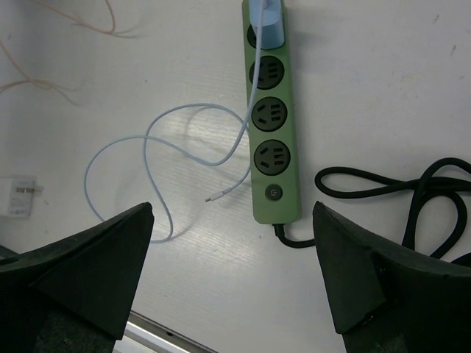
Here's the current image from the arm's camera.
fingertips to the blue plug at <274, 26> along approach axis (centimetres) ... 19.0
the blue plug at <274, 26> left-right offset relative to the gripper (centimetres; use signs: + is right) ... +3.4
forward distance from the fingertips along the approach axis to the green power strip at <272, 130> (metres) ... 0.141
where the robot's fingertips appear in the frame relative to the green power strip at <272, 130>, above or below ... below
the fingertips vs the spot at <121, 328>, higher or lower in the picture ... higher
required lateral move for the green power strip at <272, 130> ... right
